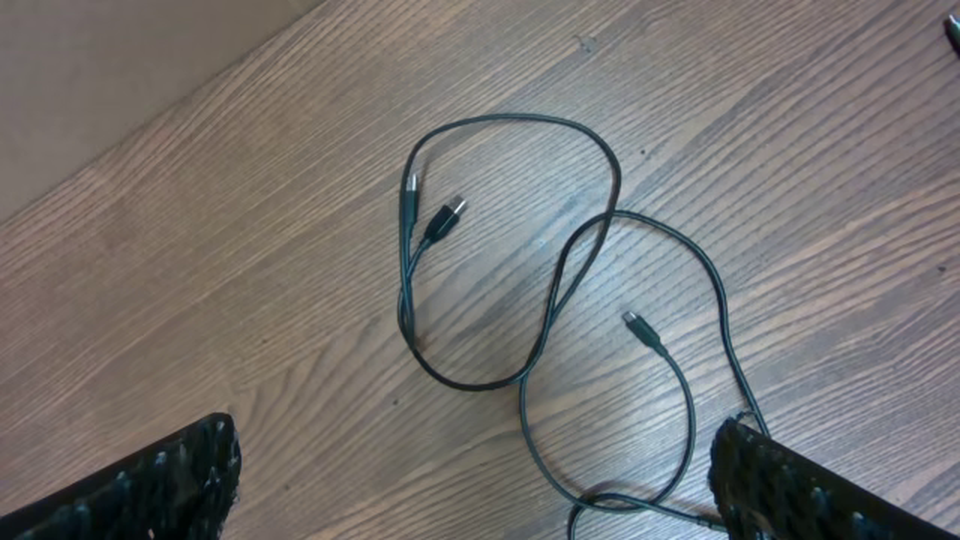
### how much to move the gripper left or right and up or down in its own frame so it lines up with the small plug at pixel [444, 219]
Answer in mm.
28 mm to the left; 58 mm down

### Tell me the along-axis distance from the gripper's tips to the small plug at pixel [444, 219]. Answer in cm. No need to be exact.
28 cm

